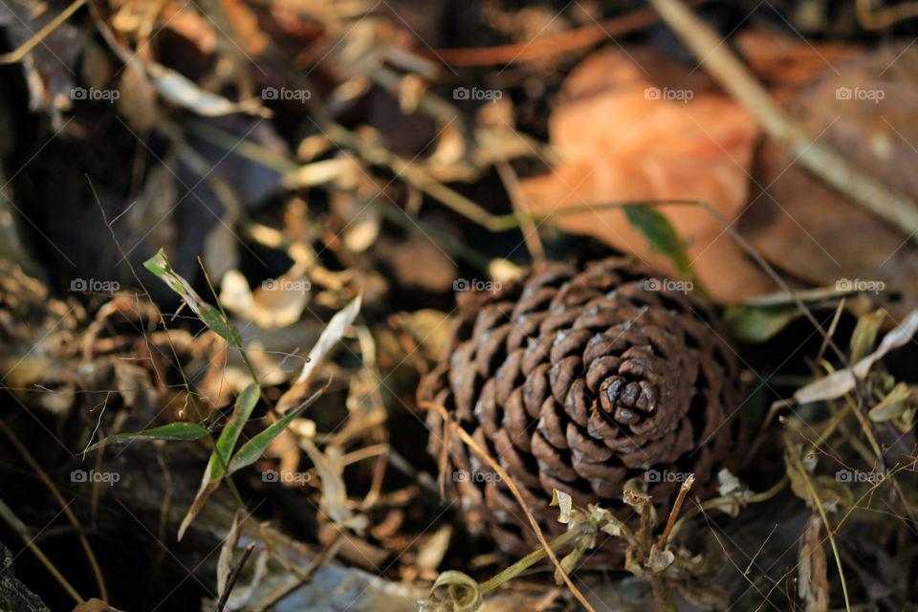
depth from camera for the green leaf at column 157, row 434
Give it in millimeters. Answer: 177 millimeters
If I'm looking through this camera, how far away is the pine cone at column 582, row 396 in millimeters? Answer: 183 millimeters
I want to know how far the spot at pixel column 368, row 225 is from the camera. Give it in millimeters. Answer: 265 millimeters
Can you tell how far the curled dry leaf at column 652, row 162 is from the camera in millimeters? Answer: 255 millimeters
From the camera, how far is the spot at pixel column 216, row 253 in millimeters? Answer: 249 millimeters
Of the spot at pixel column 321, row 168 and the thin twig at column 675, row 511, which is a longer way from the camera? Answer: The spot at pixel column 321, row 168
